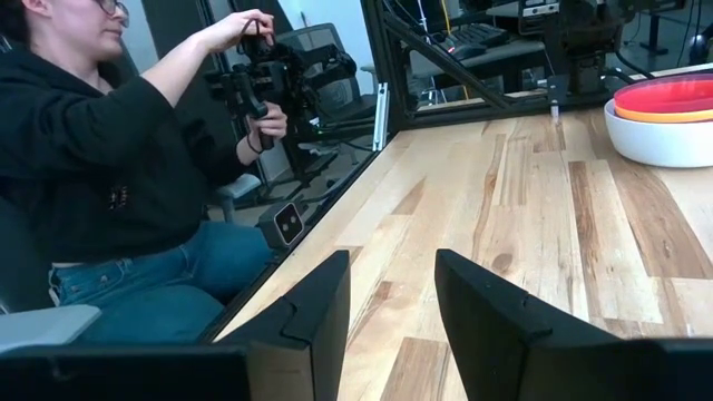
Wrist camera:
At what distance from the camera does pixel (54, 283) appear? Round it.
about 61 cm
closer to camera: pixel (354, 186) or pixel (674, 289)?
pixel (674, 289)
Give the 3D distance separating pixel (324, 251) and pixel (674, 289). Round it.
about 33 cm
What is the depth value of pixel (324, 251)? Round it.
about 44 cm
